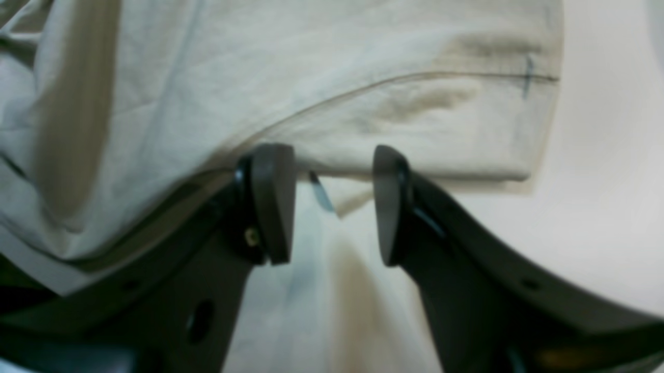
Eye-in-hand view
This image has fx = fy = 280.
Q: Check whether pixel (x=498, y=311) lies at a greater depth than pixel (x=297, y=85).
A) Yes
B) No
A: B
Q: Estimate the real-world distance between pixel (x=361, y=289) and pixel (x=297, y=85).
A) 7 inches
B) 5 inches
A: B
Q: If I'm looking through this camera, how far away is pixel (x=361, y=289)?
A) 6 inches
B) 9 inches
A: A
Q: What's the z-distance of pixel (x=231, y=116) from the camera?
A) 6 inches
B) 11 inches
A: A
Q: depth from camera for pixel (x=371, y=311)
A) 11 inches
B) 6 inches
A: B
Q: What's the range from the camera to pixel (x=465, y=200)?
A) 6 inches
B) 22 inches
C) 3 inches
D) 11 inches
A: A
